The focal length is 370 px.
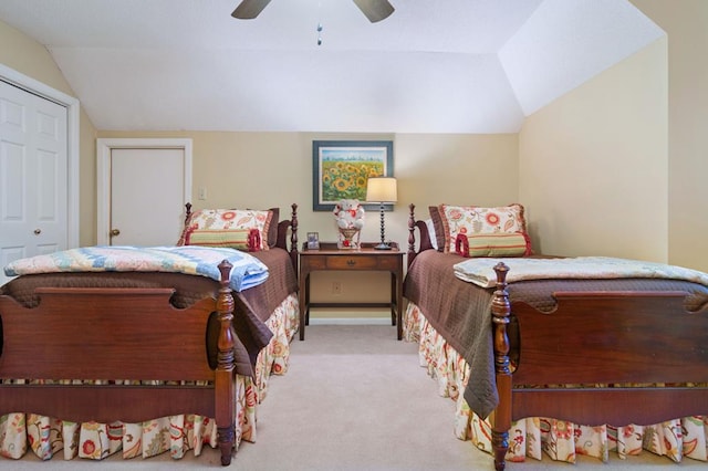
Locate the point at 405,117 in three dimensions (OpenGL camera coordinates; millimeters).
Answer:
(464, 1062, -3369)

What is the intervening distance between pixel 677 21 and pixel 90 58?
12.8ft

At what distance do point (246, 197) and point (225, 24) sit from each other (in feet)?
4.65

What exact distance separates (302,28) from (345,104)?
770 millimetres

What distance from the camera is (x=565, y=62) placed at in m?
2.57

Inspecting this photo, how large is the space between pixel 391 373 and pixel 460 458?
87cm

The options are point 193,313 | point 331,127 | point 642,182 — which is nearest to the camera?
point 193,313

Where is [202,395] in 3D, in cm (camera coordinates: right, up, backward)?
(-56, -59, -139)

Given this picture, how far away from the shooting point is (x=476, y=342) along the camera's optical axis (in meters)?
1.48

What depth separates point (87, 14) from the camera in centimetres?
250

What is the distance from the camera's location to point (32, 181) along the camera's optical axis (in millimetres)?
2762

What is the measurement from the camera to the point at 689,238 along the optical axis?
1.92 meters

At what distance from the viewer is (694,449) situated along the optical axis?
142 centimetres

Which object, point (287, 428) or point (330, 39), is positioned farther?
point (330, 39)

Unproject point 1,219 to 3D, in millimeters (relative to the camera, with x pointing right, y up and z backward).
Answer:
(-2385, 109, -2531)

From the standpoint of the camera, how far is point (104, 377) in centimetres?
138

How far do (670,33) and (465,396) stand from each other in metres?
2.08

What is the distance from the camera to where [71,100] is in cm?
312

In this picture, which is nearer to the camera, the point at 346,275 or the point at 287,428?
the point at 287,428

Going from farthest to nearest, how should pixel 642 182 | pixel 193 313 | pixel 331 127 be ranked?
pixel 331 127 → pixel 642 182 → pixel 193 313

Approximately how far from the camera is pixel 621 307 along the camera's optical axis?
4.47 ft

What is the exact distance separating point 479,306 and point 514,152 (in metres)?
2.50

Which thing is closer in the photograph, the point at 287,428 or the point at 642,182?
the point at 287,428
